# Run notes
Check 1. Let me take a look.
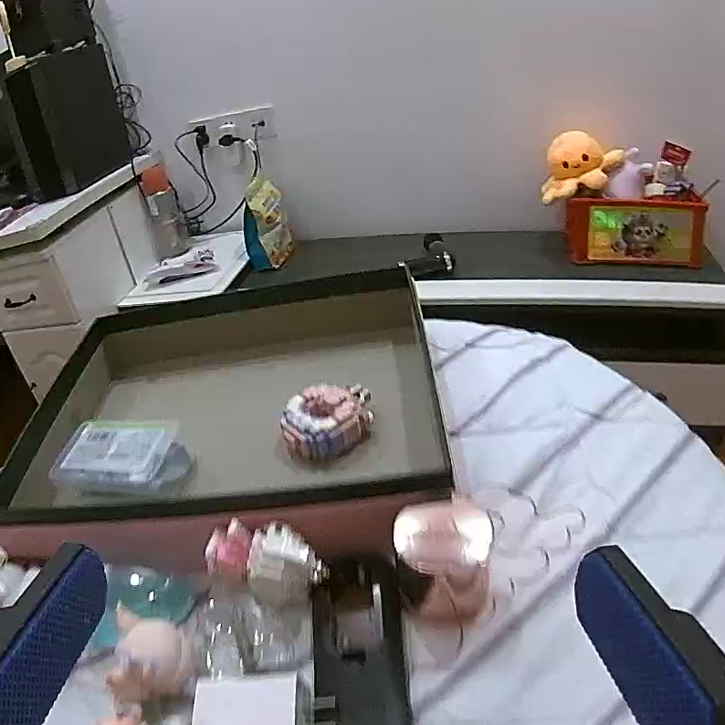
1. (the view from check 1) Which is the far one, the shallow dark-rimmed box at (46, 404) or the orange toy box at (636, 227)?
the orange toy box
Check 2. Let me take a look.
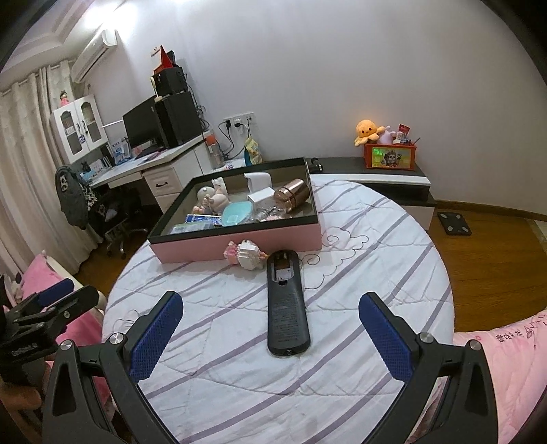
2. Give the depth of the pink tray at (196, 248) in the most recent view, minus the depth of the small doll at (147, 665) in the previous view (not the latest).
9.2cm
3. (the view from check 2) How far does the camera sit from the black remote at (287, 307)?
22.3cm
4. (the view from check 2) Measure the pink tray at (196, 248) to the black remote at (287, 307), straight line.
17.1cm
